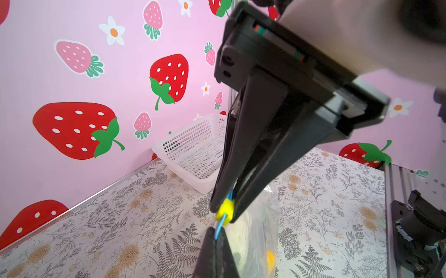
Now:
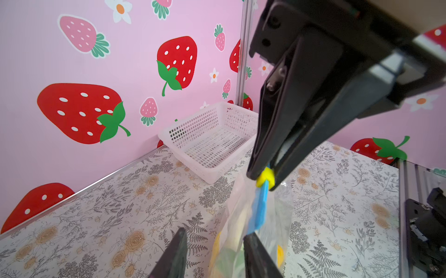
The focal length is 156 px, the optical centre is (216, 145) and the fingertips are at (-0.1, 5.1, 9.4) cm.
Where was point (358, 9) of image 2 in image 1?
[303, 53]
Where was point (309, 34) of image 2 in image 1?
[256, 75]
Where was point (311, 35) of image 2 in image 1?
[259, 77]
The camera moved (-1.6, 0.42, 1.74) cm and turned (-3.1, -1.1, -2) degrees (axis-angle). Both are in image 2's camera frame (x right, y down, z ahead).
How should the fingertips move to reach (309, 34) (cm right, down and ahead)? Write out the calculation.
Same point in image 1: (256, 75)
Lens distortion: small
Corrected for the turn = (256, 75) rotated by (3.1, 1.1, 2) degrees = (263, 66)
Parallax in x = 263 - 309 = -46 px
Pixels from centre = 263 - 216 = 47 px
Depth = (focal length * move right - pixels from centre * move ahead) / parallax = (156 * (-1.6) - 47 * 1.74) / (-46) = (-249.6 - 81.78) / (-46) = -331.38 / (-46) = 7.2 cm
Right of the camera ~ 4.3 cm
Down from the camera ~ -4.9 cm
Offset = (right, down, depth) - fingertips = (4.3, -4.9, 7.2) - (-0.1, 5.1, 9.4) = (4.4, -10.0, -2.2) cm
Would the fingertips close on that exact spot? no
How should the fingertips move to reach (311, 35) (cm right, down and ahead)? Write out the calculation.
Same point in image 1: (259, 77)
Lens distortion: small
Corrected for the turn = (259, 77) rotated by (3.1, 1.1, 2) degrees = (266, 68)
Parallax in x = 266 - 311 = -45 px
Pixels from centre = 266 - 216 = 50 px
Depth = (focal length * move right - pixels from centre * move ahead) / parallax = (156 * (-1.6) - 50 * 1.74) / (-45) = (-249.6 - 87) / (-45) = -336.6 / (-45) = 7.5 cm
Right of the camera ~ 4.6 cm
Down from the camera ~ -5.0 cm
Offset = (right, down, depth) - fingertips = (4.6, -5.0, 7.5) - (-0.1, 5.1, 9.4) = (4.7, -10.1, -1.9) cm
Would the fingertips close on that exact spot? no
